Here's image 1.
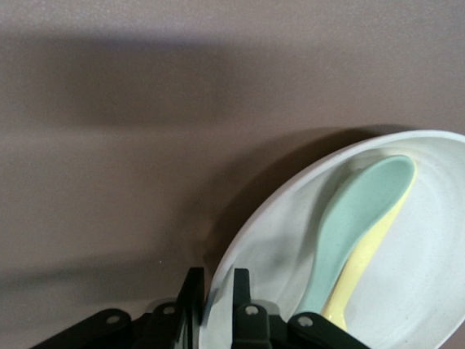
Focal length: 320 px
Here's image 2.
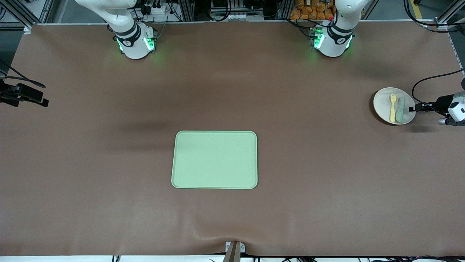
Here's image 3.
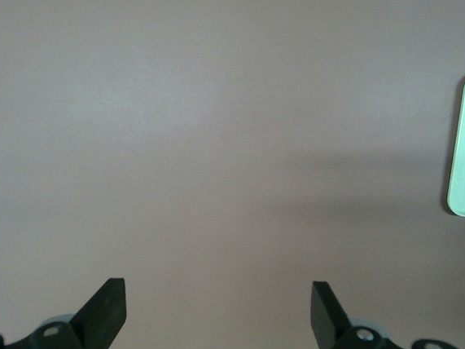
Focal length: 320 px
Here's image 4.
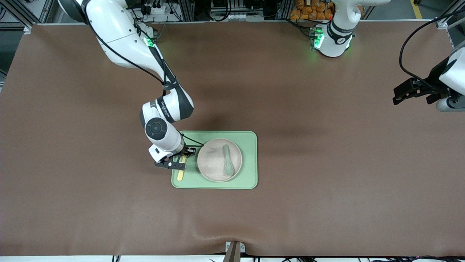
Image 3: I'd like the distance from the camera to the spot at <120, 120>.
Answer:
Around 59.3 cm
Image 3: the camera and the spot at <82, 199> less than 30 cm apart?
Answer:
No
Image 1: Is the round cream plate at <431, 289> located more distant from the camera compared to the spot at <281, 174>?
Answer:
Yes
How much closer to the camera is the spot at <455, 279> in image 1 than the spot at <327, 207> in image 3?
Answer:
38.5 cm
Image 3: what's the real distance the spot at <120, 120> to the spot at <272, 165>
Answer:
Around 29.7 cm
